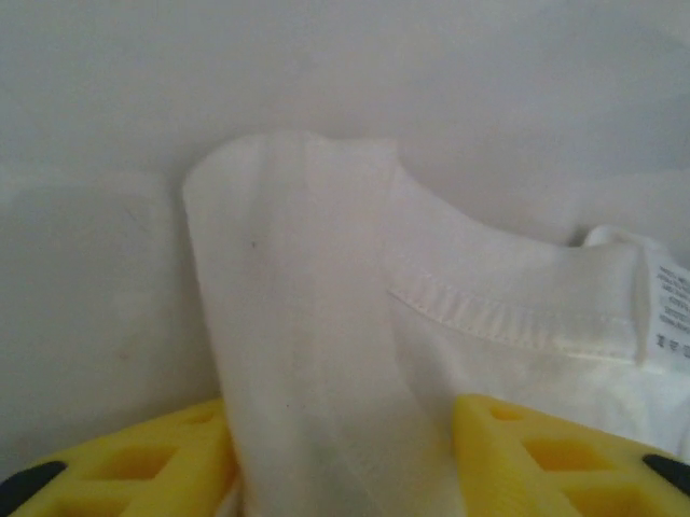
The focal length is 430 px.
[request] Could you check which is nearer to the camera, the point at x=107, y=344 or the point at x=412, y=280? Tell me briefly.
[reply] The nearer one is the point at x=107, y=344.
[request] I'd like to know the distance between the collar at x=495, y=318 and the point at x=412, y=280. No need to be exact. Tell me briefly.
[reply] My estimate is 3 cm.
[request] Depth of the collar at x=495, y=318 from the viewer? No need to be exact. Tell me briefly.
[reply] The camera is 11 cm from the collar at x=495, y=318.
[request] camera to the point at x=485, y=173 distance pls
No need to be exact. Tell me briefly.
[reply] Roughly 13 cm.
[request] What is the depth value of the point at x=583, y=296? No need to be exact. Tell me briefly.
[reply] Around 12 cm.
